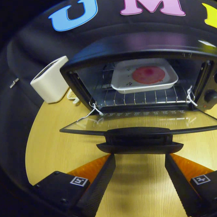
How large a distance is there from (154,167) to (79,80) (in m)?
0.262

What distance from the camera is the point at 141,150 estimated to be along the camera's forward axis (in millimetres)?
118

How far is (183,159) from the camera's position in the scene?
0.094 meters

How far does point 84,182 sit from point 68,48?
747 mm

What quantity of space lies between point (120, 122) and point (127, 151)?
5.81 inches

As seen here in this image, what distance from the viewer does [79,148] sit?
10.78 inches

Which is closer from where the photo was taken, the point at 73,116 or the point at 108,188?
the point at 108,188

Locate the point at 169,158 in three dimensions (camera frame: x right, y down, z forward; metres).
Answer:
(0.074, 0.075, 0.107)

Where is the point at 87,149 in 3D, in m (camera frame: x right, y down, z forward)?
(-0.062, 0.121, 0.262)

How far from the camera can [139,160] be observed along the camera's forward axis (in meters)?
0.198

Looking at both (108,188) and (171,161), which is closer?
(171,161)

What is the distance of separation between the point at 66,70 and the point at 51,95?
304mm

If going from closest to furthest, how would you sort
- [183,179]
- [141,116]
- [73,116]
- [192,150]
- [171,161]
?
[183,179], [171,161], [192,150], [141,116], [73,116]

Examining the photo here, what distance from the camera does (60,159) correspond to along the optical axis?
0.275 m

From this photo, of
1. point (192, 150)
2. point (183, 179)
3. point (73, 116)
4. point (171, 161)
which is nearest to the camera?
point (183, 179)

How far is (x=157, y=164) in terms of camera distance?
0.177 m

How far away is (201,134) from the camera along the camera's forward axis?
17.2 cm

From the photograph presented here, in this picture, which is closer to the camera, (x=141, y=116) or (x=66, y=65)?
(x=66, y=65)

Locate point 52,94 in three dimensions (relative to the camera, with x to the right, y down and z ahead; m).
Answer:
(-0.258, -0.069, 0.432)

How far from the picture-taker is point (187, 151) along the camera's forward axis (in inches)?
6.49

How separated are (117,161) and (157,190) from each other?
0.386 feet

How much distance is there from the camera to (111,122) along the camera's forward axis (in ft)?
0.920

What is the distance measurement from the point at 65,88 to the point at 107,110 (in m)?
0.302
